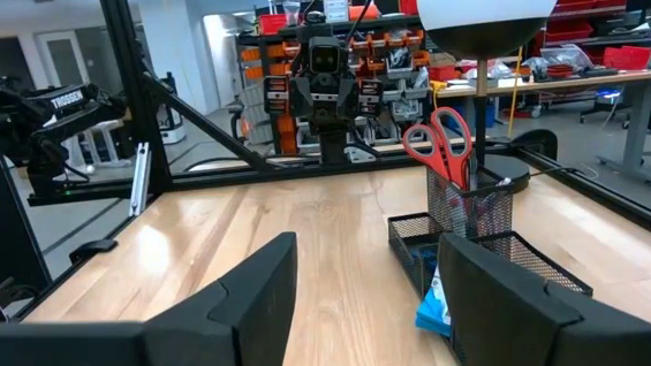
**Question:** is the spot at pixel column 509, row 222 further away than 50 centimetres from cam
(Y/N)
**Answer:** N

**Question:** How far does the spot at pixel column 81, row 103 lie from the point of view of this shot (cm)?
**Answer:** 65.8 centimetres

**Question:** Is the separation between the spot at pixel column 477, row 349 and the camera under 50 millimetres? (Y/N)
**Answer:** N

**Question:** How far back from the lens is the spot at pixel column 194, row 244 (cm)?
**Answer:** 53.0 centimetres

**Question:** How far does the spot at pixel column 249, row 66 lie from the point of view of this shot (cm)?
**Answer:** 276.9 centimetres

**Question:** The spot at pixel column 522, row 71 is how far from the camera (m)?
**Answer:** 2.495 metres

